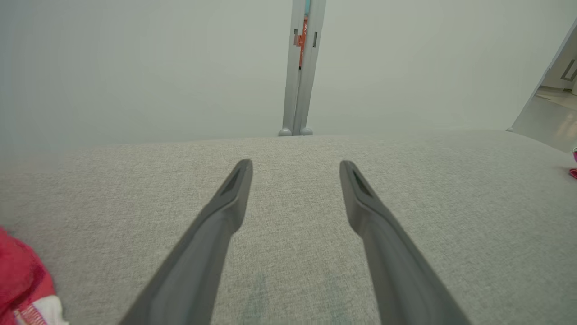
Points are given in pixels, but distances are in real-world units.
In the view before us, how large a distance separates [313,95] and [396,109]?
0.988ft

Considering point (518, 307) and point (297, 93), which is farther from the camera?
point (297, 93)

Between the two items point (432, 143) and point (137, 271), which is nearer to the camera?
point (137, 271)

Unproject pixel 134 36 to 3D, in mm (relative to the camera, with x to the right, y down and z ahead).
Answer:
(-327, -252, 456)

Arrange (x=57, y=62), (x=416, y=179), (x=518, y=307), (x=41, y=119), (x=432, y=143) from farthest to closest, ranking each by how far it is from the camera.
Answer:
(x=41, y=119), (x=57, y=62), (x=432, y=143), (x=416, y=179), (x=518, y=307)

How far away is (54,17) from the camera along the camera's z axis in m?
0.403

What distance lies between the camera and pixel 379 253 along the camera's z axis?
2.53 inches

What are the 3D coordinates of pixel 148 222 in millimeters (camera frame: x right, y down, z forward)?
(-114, 55, 177)

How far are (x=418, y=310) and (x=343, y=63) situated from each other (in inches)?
24.91

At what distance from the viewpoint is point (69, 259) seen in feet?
0.476

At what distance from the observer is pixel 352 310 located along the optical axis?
0.136 metres

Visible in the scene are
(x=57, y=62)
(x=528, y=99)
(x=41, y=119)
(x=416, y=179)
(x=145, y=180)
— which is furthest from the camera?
(x=528, y=99)

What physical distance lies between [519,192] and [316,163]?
0.851 ft

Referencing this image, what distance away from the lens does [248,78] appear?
560 mm

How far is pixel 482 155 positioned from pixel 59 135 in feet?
2.937

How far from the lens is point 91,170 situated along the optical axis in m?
0.231

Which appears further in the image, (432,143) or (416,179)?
(432,143)

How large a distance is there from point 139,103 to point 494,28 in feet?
3.442

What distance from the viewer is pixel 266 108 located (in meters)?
0.615

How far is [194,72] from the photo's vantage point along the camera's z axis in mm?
523

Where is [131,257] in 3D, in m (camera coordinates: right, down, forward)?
(-0.110, 0.073, 0.151)

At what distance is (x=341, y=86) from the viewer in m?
0.635

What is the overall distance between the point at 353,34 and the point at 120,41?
542mm
